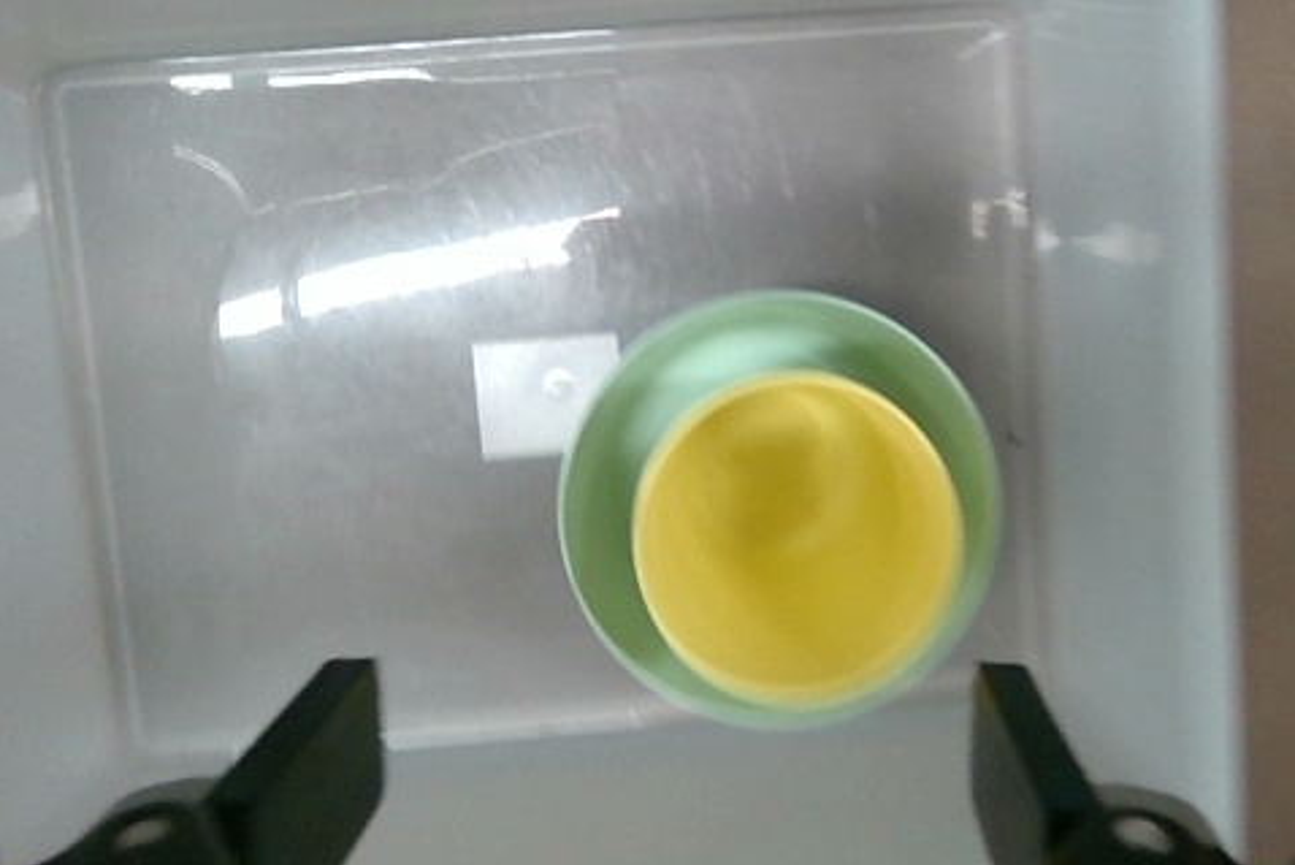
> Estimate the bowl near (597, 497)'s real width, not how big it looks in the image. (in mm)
approximately 113 millimeters
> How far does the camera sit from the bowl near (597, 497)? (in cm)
approximately 28.0 centimeters
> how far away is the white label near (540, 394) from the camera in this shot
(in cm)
approximately 32.9 centimeters
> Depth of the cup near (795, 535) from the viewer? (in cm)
approximately 31.2 centimeters
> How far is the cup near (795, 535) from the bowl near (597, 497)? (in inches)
approximately 2.6 inches
